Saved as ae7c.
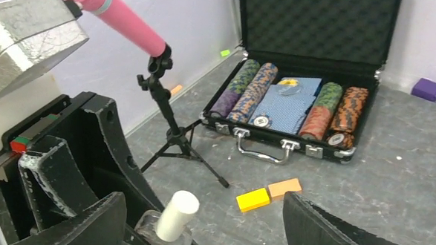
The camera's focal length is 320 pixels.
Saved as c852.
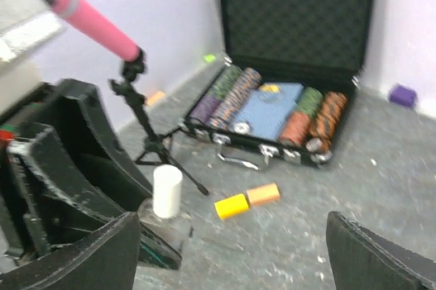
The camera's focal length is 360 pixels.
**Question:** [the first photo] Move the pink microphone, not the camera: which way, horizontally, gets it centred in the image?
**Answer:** right

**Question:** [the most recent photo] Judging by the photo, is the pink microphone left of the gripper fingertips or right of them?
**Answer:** left

